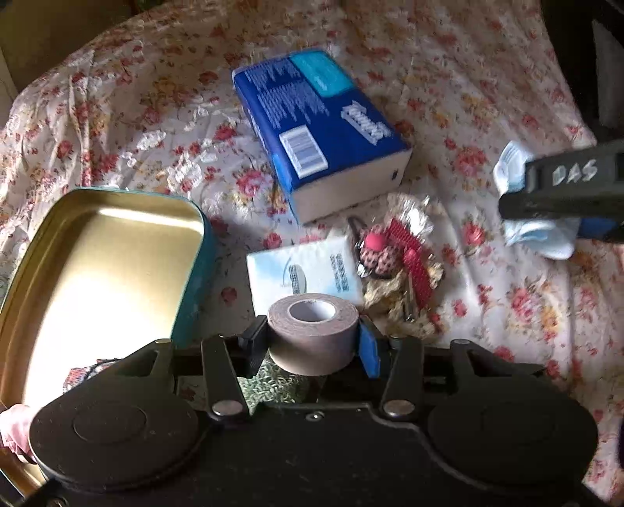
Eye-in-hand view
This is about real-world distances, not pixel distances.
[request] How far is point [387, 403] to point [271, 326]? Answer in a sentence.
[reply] The distance is about 7.1 centimeters.
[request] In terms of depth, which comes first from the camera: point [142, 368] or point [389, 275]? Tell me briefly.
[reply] Going with point [142, 368].
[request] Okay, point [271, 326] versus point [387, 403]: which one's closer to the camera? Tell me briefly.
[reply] Looks like point [387, 403].
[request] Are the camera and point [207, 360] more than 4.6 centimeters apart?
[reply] Yes
